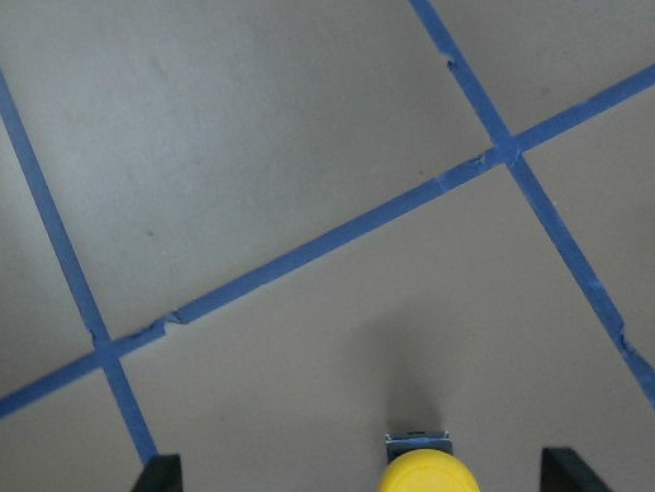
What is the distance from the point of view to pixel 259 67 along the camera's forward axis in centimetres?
34.2

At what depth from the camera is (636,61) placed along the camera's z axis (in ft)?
1.042

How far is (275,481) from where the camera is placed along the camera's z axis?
0.300 m

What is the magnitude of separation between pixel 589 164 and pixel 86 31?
30.2 centimetres

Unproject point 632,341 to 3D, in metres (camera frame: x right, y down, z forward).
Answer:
(0.150, 0.047, 0.292)

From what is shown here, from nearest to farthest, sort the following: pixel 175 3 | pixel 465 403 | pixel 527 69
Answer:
1. pixel 465 403
2. pixel 527 69
3. pixel 175 3

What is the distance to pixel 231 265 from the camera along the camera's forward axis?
1.059 ft

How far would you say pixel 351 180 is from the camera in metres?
0.324

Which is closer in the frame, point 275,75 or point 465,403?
point 465,403

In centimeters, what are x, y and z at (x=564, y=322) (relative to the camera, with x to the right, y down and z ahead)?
(11.9, 3.9, 29.8)

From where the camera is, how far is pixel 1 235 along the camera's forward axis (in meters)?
0.341

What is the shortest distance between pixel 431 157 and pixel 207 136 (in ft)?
0.418

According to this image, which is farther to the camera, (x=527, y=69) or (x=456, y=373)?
(x=527, y=69)

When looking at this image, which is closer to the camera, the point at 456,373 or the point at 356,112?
the point at 456,373

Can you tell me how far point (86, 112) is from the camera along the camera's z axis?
350 millimetres

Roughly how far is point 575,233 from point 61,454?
0.297m

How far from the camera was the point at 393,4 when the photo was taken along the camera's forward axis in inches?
13.38

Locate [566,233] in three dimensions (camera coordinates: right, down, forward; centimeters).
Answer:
(12.3, -0.6, 30.6)

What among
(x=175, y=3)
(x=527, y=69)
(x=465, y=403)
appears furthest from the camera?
(x=175, y=3)

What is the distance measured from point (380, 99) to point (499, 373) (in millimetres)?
160

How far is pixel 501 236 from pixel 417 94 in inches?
3.57

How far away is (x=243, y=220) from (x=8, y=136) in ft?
0.518

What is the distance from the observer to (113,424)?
314 mm
